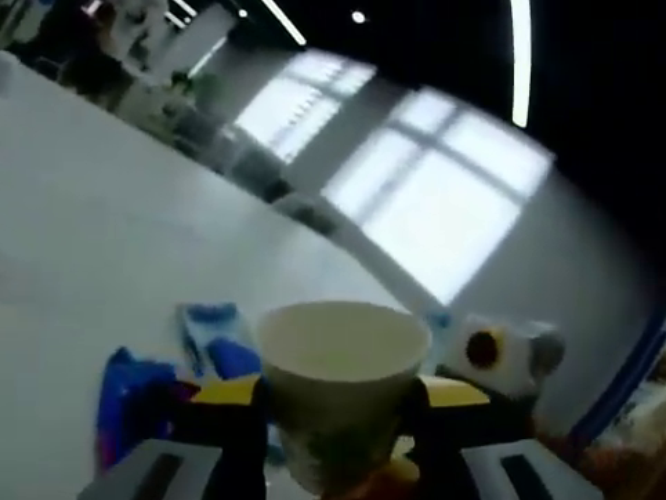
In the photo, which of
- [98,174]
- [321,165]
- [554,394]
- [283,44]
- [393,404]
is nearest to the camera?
[393,404]

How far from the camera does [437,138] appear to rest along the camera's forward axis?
8.688ft

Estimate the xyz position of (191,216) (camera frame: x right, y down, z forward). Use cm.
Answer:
(-32.1, -7.8, 60.9)

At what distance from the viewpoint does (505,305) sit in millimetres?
2005

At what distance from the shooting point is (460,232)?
234.3 centimetres

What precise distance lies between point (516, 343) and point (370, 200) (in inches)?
107.61

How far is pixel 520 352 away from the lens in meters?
0.153

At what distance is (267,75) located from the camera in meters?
4.193

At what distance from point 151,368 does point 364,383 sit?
0.217 metres

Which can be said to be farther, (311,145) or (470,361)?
(311,145)

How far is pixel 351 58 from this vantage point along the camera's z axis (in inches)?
136.37

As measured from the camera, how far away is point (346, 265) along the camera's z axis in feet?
5.303

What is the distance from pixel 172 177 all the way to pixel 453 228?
2234 mm

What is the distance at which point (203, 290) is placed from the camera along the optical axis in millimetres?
417

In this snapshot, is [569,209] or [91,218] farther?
[569,209]

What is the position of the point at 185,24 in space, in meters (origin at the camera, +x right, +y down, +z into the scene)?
(-2.638, -4.034, 3.564)

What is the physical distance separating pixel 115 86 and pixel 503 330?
3.245 metres

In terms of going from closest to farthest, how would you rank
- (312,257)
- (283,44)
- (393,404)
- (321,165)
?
1. (393,404)
2. (312,257)
3. (321,165)
4. (283,44)

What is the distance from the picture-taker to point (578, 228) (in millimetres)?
1821

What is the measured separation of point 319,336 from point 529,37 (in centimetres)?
214.6

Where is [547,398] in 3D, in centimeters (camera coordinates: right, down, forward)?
(164.4, 113.3, 158.2)

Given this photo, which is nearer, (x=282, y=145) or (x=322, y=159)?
(x=322, y=159)

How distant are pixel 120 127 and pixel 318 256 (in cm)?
95.4
